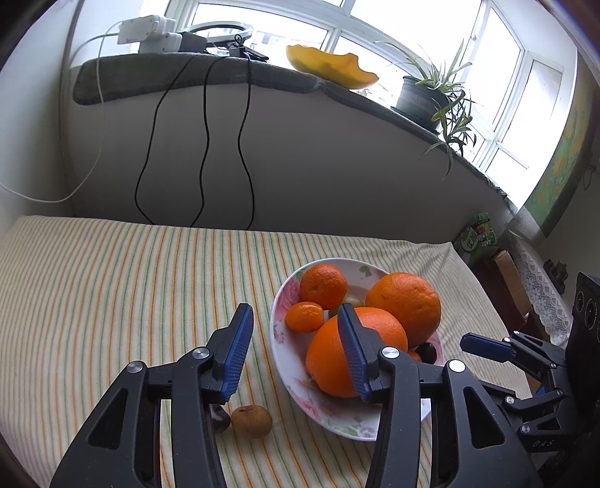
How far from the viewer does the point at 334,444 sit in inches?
5.06

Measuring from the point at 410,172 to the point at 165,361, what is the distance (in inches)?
22.52

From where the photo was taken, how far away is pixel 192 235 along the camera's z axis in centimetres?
24.2

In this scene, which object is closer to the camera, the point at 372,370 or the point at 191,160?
the point at 372,370

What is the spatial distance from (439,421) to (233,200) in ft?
1.44

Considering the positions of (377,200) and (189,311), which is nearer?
(189,311)

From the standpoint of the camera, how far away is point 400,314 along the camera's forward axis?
0.17 metres

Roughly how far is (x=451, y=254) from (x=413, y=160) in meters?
0.23

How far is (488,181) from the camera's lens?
559mm

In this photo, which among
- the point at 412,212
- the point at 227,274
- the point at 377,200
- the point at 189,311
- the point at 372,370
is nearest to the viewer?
the point at 372,370

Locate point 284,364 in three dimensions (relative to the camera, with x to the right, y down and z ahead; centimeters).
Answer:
(-0.7, 7.9, 14.4)

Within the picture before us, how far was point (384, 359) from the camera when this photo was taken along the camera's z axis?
0.241 feet

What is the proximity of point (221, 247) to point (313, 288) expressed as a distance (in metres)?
0.12

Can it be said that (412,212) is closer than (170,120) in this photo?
No

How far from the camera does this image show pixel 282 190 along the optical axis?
0.44 m

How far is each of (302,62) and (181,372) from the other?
0.47m

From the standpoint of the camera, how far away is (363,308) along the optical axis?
0.16m

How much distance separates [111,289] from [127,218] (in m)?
0.28

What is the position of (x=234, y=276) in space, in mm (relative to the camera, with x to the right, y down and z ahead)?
(-60, 27, 223)

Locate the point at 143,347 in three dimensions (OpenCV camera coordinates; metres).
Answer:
(-0.120, 0.077, 0.141)

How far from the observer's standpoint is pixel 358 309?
0.529ft

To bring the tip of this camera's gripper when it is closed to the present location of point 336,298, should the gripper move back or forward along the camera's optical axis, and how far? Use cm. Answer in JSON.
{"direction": "forward", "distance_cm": 5.3}

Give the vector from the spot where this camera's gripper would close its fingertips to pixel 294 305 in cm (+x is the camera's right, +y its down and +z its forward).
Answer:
(0.0, 0.9, 4.4)

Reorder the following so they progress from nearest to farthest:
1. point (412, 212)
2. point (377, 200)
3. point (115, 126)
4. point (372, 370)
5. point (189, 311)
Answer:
point (372, 370)
point (189, 311)
point (115, 126)
point (377, 200)
point (412, 212)

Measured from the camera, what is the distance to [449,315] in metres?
0.28

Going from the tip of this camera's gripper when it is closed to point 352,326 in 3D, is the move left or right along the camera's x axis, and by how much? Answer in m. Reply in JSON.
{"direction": "right", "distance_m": 0.026}

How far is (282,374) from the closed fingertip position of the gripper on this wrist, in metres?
0.05
